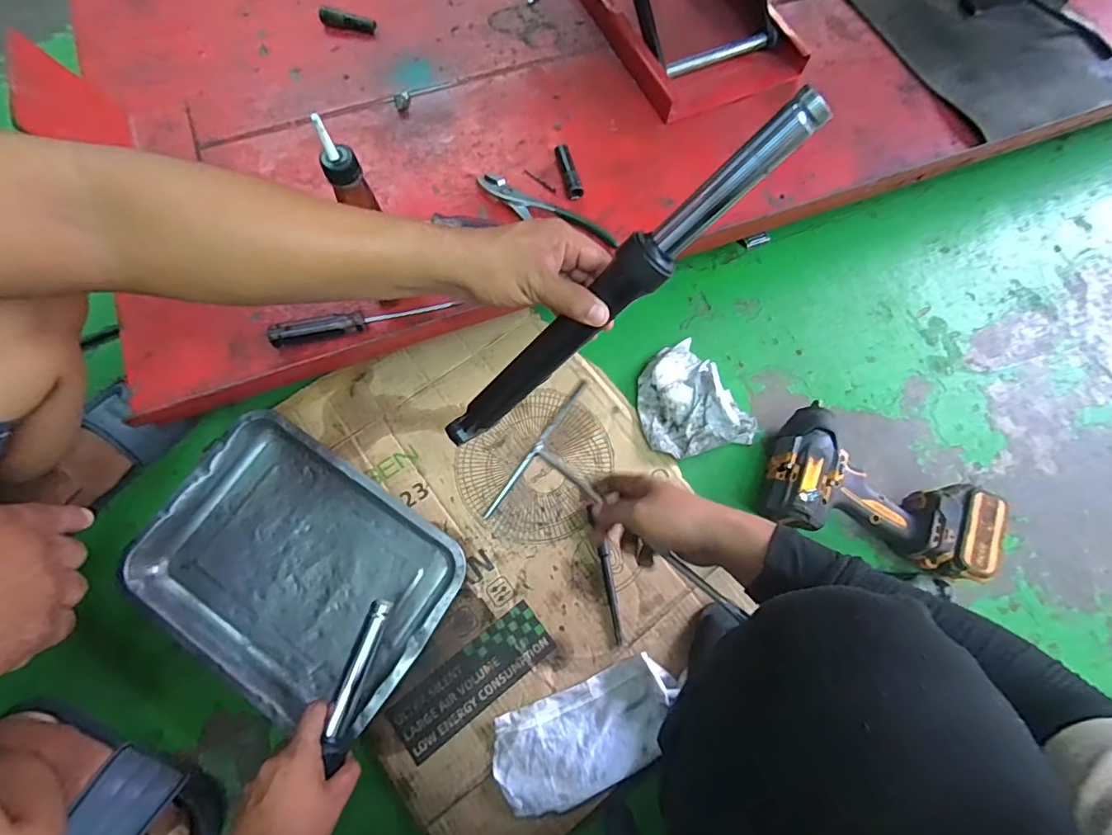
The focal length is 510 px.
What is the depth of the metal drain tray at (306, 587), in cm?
61.0
